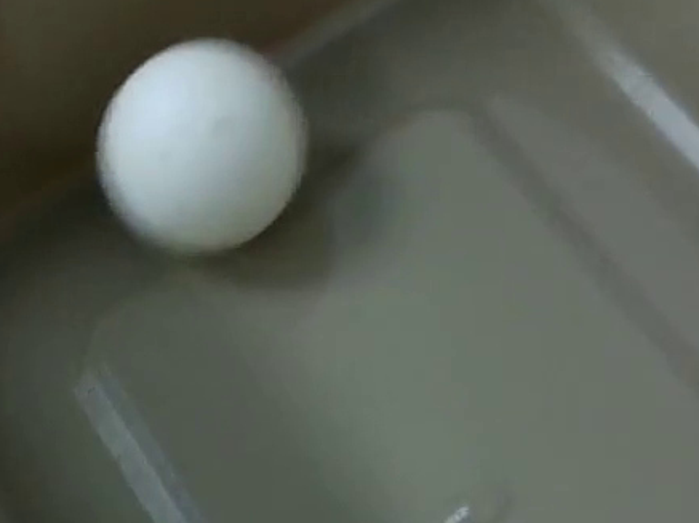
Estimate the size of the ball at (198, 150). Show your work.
Actual span ≈ 4.4 cm
Endpoints: (116, 212), (288, 84)
Span in the image = sqrt((288 - 116)^2 + (212 - 84)^2) = 214 px
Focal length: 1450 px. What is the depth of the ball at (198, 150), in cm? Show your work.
Depth = focal length * actual span / span in the image = 1450 * 4.4 / 214 = 29.8 cm
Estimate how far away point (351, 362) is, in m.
0.29
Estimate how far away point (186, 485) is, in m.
0.28
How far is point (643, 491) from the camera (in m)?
0.27
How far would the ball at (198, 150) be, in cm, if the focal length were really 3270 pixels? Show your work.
Depth = focal length * actual span / span in the image = 3270 * 4.4 / 214 = 67.2 cm
